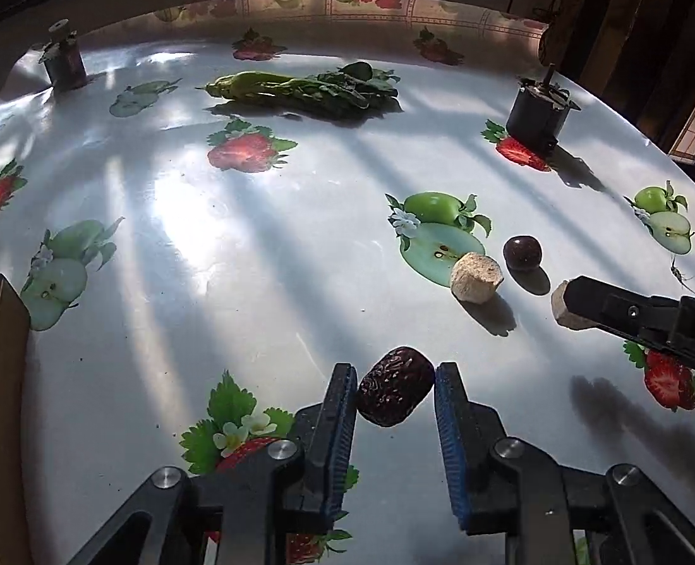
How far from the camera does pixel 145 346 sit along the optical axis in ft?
0.620

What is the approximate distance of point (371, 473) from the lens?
162 mm

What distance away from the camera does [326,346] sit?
20.0 cm

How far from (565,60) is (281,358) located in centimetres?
150.1

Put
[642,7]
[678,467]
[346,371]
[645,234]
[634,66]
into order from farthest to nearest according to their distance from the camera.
[634,66], [642,7], [645,234], [678,467], [346,371]

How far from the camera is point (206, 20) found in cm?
45.2

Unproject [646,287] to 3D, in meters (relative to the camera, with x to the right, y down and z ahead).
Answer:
(0.241, 0.006, 0.247)

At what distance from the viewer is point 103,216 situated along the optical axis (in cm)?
24.5

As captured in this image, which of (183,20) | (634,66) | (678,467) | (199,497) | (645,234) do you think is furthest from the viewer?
(634,66)

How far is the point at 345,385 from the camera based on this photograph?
11.1 centimetres

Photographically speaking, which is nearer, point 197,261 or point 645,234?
point 197,261

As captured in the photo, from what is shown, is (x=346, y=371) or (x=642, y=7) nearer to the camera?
(x=346, y=371)

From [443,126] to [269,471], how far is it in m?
0.365

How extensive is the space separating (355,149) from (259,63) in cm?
23.5

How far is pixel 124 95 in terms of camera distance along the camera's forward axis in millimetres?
369

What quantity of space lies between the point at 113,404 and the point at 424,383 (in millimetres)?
156

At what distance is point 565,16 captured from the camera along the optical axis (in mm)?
1009

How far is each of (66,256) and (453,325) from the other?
0.262 meters

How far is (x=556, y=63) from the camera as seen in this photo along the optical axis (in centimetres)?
114.6

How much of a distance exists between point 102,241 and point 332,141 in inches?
8.01

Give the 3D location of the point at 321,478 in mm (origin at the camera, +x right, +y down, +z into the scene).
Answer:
(-6, 42, 75)

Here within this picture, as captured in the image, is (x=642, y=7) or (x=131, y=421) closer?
(x=131, y=421)

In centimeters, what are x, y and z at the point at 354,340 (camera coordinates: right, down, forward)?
(0.4, 3.0, 20.4)
